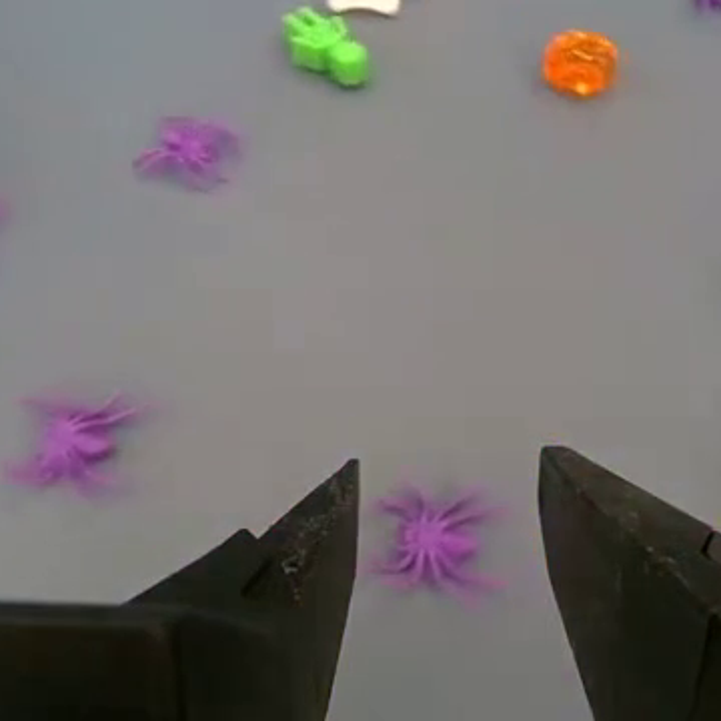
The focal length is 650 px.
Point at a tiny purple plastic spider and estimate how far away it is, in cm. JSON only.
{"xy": [433, 551], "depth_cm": 14.5}
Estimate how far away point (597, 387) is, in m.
0.17
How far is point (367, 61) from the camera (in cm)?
22.1
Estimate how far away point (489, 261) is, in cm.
18.4
